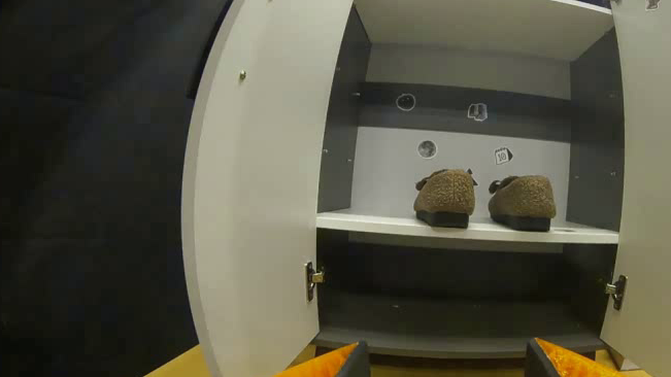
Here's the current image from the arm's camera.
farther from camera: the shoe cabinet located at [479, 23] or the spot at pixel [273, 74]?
The shoe cabinet located at [479, 23]
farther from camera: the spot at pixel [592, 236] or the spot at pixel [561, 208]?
The spot at pixel [561, 208]
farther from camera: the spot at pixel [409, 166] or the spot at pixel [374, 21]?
The spot at pixel [409, 166]
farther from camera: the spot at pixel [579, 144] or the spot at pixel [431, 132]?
The spot at pixel [431, 132]
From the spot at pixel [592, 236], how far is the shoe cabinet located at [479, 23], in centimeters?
50.9cm
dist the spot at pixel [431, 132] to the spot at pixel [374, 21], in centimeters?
31.5cm
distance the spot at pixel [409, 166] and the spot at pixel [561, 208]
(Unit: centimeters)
37.2cm
